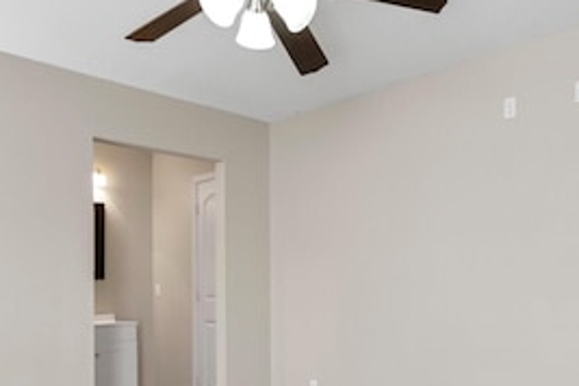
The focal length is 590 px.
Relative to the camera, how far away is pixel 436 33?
10.5ft

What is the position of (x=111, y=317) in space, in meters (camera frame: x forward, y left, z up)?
(5.85, 1.68, -1.24)

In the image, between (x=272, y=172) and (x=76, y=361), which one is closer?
(x=76, y=361)

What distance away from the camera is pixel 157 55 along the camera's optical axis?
367 centimetres

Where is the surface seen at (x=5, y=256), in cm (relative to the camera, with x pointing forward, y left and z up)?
(358, 158, -40)

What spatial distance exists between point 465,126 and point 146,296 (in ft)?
11.8

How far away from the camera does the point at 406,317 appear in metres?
3.69

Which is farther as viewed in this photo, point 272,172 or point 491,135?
point 272,172

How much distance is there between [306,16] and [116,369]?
13.2 feet

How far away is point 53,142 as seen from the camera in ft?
12.6

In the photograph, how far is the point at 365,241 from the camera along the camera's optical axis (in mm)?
4045

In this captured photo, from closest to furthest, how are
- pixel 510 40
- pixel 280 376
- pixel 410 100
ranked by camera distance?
1. pixel 510 40
2. pixel 410 100
3. pixel 280 376

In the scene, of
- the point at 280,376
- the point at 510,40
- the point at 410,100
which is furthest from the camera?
the point at 280,376

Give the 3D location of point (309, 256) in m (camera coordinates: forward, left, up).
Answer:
(4.48, -0.17, -0.50)

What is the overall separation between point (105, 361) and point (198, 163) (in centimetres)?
188

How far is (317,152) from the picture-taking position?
14.8 ft

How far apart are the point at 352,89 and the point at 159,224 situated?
253 centimetres

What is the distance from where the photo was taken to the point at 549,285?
2948 millimetres

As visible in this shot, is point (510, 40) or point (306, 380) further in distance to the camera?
point (306, 380)

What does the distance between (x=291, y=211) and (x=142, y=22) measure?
1872mm

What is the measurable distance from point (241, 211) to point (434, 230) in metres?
1.68

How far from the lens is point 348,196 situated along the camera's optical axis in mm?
4221

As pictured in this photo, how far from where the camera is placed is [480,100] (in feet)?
11.3
